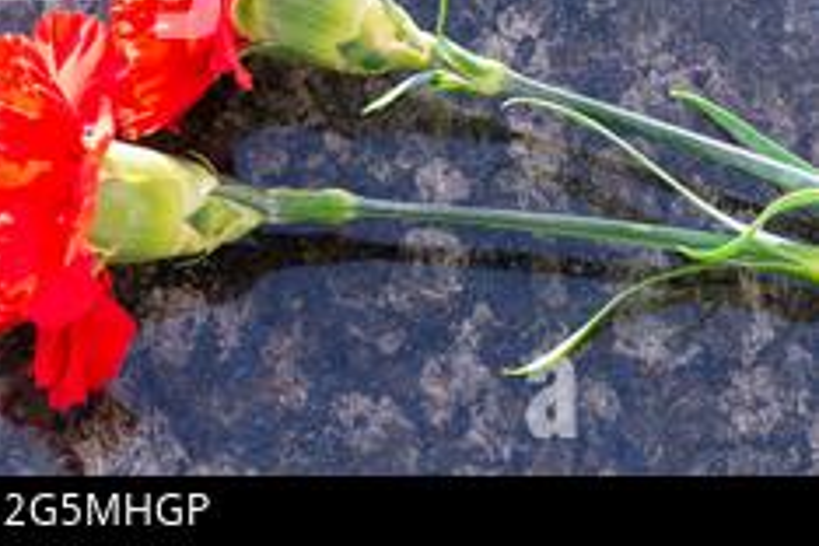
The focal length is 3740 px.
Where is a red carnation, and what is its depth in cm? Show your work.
Pixel: (36, 197)
Endpoints: (26, 36), (57, 407)
Size in the image = √((57 - 26)² + (407 - 36)²) = 372 px
True size ≈ 6.2 cm
Depth = focal length · true size / size in the image = 3740 · 6.2 / 372 = 62.3 cm
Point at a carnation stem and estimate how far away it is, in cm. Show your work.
Pixel: (491, 218)
Endpoints: (218, 190), (785, 246)
Size in the image = √((785 - 218)² + (246 - 190)²) = 570 px
True size ≈ 9.7 cm
Depth = focal length · true size / size in the image = 3740 · 9.7 / 570 = 63.6 cm
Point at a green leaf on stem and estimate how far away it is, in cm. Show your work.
Pixel: (631, 155)
Endpoints: (523, 96), (743, 229)
Size in the image = √((743 - 523)² + (229 - 96)²) = 257 px
True size ≈ 4.5 cm
Depth = focal length · true size / size in the image = 3740 · 4.5 / 257 = 65.5 cm
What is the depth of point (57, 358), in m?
0.64
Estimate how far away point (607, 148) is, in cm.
67.9
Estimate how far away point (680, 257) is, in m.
0.68
